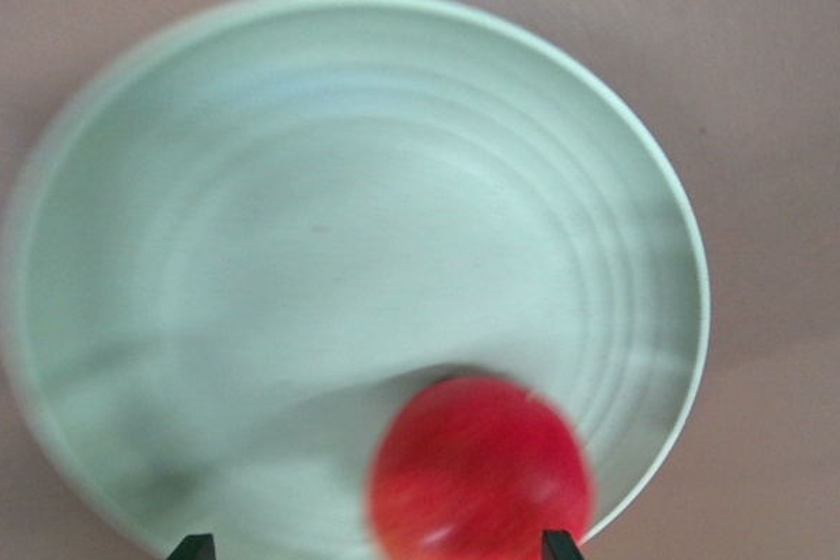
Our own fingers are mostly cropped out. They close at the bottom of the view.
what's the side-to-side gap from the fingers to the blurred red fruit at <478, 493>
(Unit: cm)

Right by 3.0 centimetres

